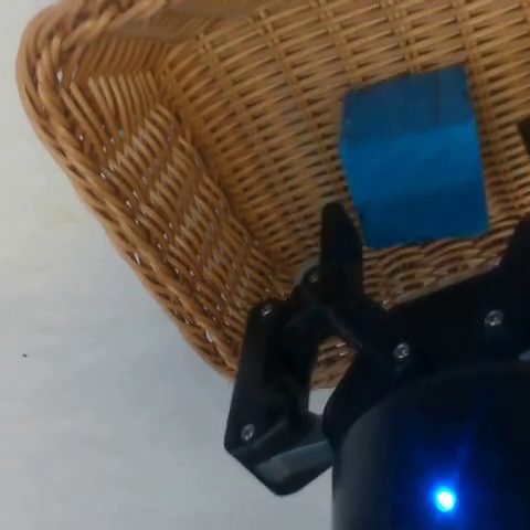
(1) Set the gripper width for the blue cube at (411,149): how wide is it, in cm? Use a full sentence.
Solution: Width-wise, the blue cube at (411,149) comes in at 4.8 cm.
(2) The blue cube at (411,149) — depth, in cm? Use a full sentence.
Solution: The camera is separated from the blue cube at (411,149) by 23.4 cm.
